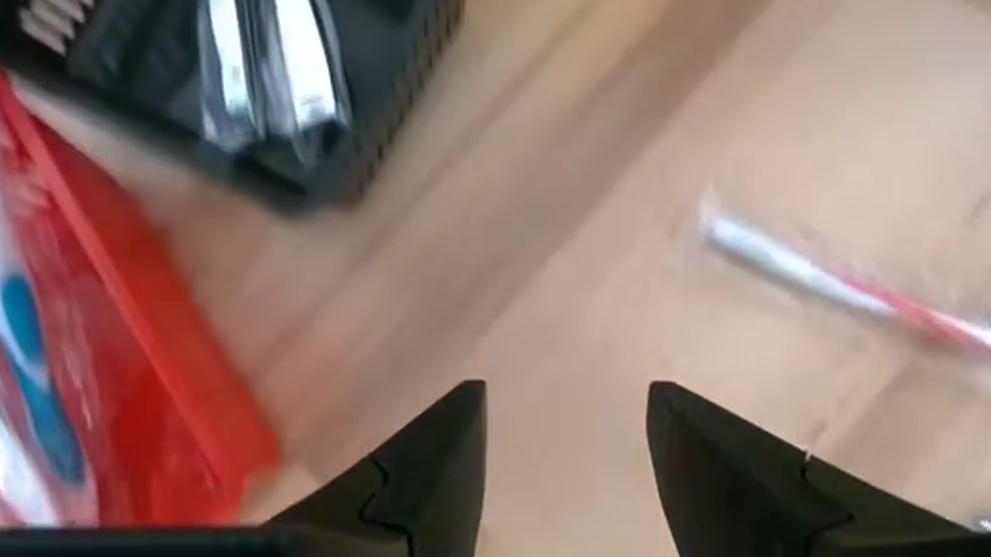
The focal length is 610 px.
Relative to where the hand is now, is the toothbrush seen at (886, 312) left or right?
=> right
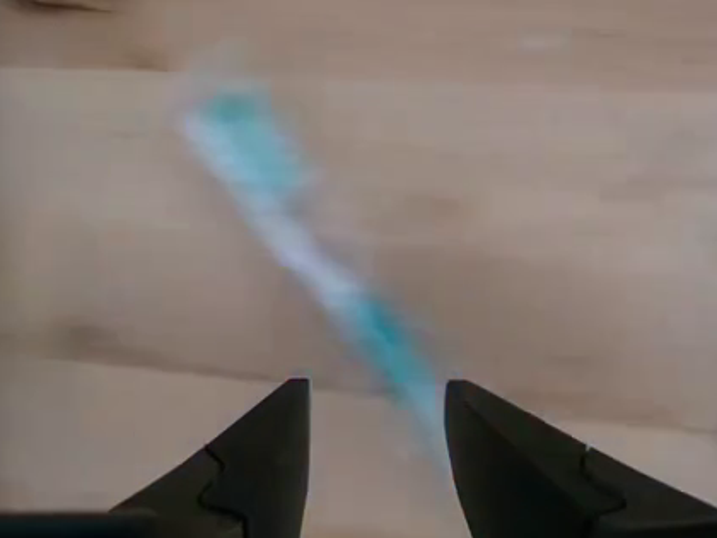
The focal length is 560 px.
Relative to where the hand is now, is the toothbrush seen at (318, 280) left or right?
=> left
